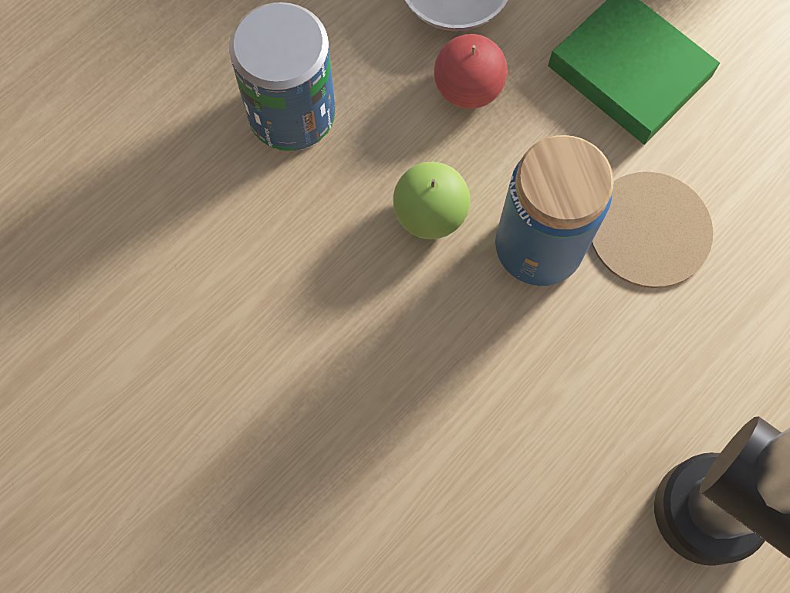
The camera is separated from the coaster at (653, 231) by 82 centimetres.
The camera is separated from the jar at (553, 209) by 69 centimetres.
The camera is separated from the box at (633, 66) by 84 centimetres.
The camera is separated from the spot at (501, 231) by 77 centimetres.
